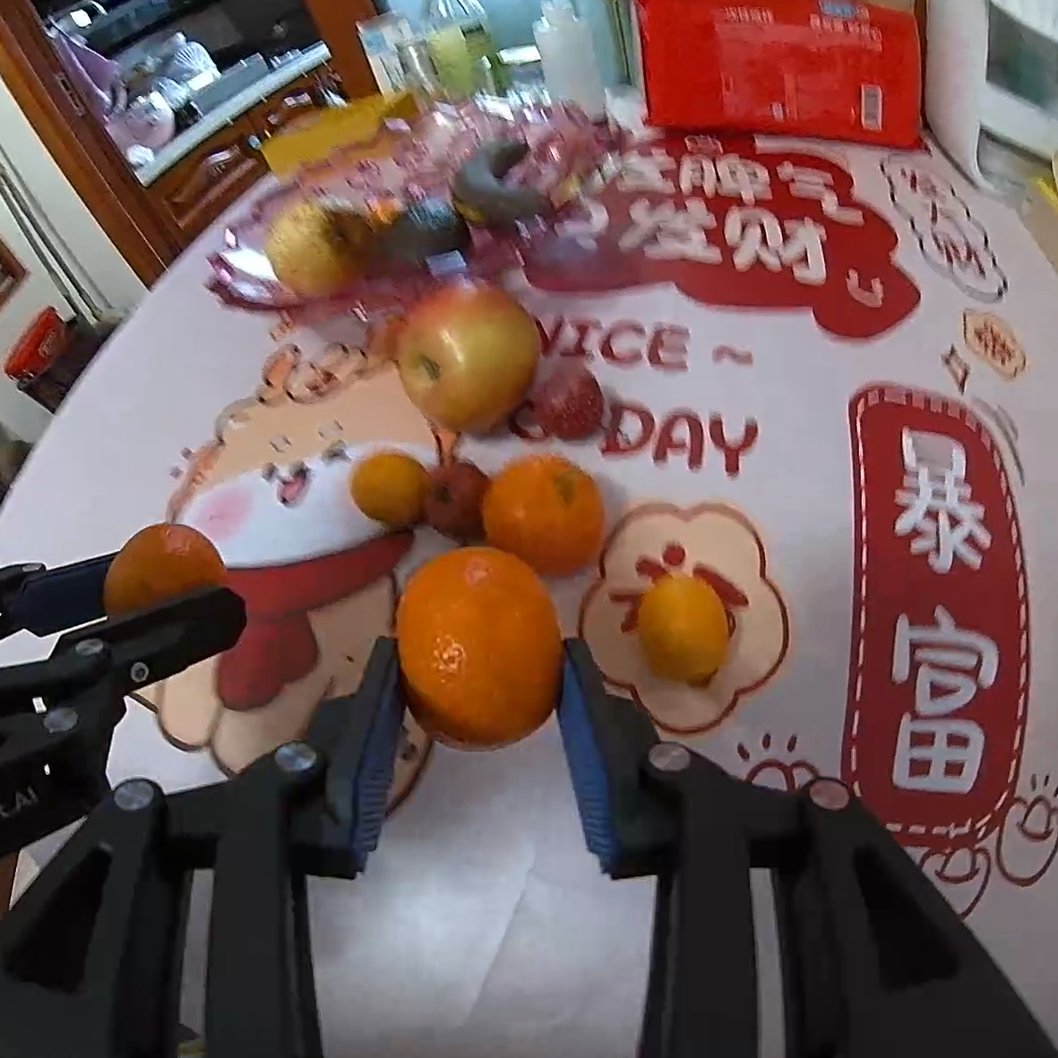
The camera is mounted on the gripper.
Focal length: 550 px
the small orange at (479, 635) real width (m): 0.034
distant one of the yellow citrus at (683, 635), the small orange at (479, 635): yellow citrus
